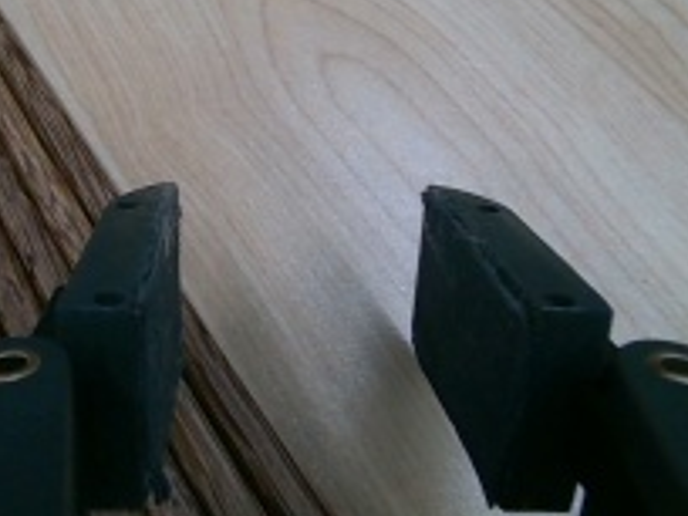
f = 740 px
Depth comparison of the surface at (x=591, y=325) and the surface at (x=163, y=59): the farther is the surface at (x=163, y=59).
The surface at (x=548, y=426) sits 0.076 m from the camera.
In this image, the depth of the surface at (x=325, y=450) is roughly 0.108 m.
